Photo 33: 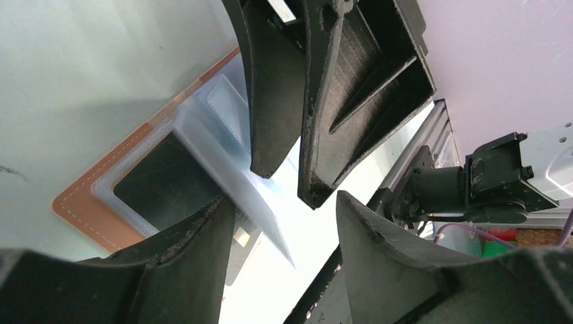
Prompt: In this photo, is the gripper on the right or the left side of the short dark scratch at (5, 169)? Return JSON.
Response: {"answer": "right"}

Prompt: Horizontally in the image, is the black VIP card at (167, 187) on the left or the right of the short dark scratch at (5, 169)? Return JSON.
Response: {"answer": "right"}

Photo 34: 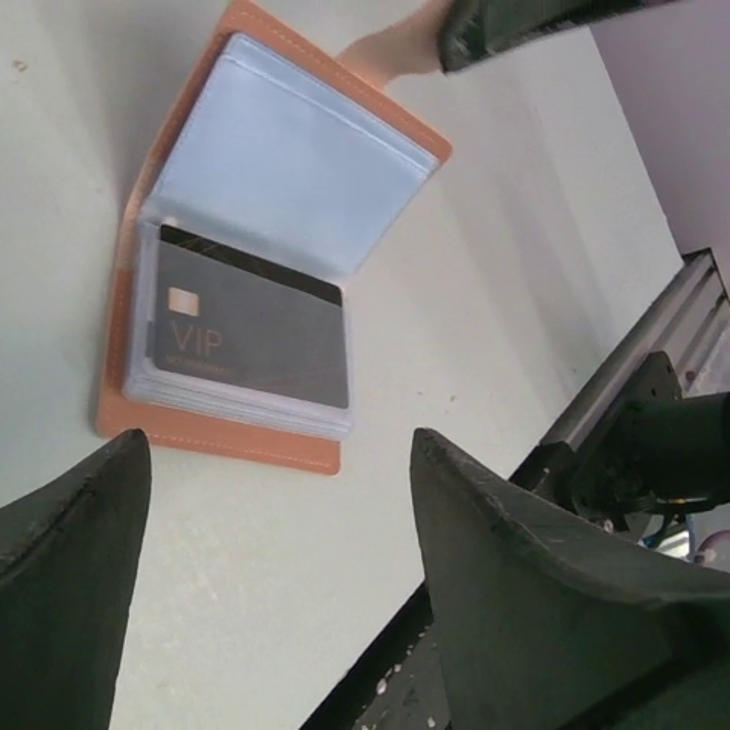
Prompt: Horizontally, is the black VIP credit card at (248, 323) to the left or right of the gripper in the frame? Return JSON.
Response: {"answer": "left"}

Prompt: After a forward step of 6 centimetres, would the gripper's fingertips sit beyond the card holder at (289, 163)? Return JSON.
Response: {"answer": false}

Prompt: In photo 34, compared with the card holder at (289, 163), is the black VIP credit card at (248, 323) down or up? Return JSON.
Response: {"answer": "down"}

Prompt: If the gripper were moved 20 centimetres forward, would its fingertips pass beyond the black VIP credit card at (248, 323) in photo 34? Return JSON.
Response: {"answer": true}

